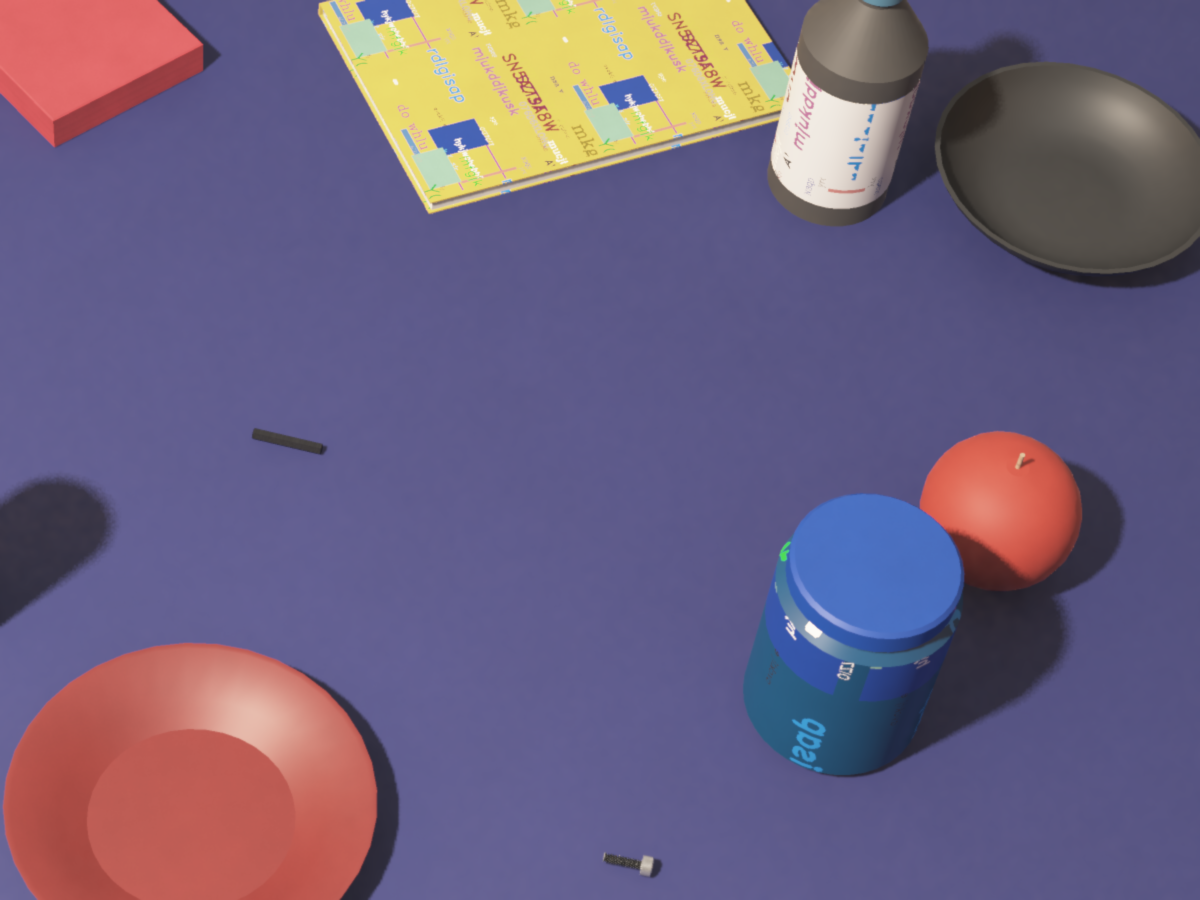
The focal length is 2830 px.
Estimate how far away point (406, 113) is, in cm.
158.8
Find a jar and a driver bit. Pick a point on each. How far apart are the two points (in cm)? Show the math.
Jar: pixel (853, 633), depth: about 127.5 cm
Driver bit: pixel (287, 441), depth: about 144.5 cm
Difference in the image plane: about 28.7 cm
Depth difference = 144.5 - 127.5 = 17.0 cm
Total distance = sqrt(difference in the image plane^2 + depth difference^2) = sqrt(28.7^2 + 17.0^2) = 33.4 cm
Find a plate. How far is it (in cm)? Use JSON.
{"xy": [190, 783], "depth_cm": 132.0}
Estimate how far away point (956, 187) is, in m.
1.590
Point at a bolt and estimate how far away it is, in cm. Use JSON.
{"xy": [642, 864], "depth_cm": 131.7}
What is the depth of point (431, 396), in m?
1.480
